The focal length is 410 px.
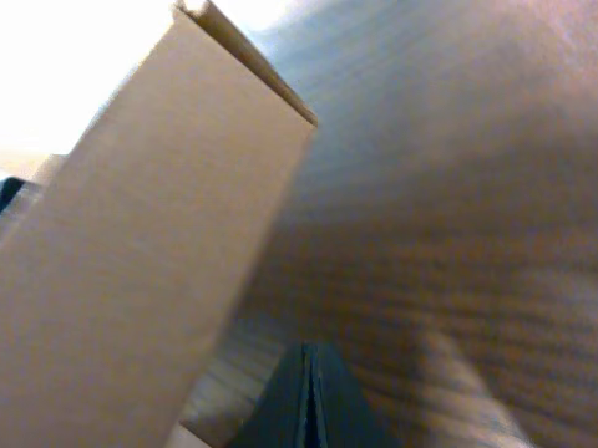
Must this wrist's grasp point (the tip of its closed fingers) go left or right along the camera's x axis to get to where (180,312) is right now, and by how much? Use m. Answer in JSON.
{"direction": "left", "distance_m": 0.026}

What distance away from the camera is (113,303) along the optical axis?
7.4 cm

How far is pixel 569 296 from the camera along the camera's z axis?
0.081 meters

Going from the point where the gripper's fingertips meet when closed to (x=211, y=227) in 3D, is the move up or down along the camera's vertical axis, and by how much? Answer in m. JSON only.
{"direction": "up", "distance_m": 0.034}

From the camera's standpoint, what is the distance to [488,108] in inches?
3.85

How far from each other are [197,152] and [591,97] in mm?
81

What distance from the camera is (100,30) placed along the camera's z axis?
15.44 inches

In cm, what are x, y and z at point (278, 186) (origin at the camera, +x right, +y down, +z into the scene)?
(-0.5, -0.9, 9.2)

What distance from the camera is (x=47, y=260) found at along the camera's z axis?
2.69 inches

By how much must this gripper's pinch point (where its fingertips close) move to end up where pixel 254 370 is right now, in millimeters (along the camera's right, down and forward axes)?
(-23, 32, 90)

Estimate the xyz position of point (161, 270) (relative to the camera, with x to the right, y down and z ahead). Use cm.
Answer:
(-2.6, 0.9, 7.8)

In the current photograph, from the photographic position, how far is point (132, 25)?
14.92 inches

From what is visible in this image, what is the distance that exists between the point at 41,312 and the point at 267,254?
0.117 m

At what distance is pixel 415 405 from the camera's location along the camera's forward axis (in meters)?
0.111

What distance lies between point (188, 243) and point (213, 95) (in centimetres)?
3.1

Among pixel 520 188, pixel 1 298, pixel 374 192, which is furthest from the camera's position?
pixel 374 192

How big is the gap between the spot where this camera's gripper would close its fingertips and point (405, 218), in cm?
5.1

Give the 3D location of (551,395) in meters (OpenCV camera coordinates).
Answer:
(0.053, 0.036, 0.083)

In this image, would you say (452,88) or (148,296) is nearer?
(148,296)

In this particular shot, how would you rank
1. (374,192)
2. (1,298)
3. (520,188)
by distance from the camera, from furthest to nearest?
(374,192) > (520,188) > (1,298)

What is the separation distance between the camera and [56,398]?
69 mm

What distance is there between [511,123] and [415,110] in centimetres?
3.0

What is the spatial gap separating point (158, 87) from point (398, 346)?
0.093 meters

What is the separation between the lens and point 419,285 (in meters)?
0.113

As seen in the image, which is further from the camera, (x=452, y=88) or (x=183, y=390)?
(x=452, y=88)

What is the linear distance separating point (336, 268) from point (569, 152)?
8.0cm
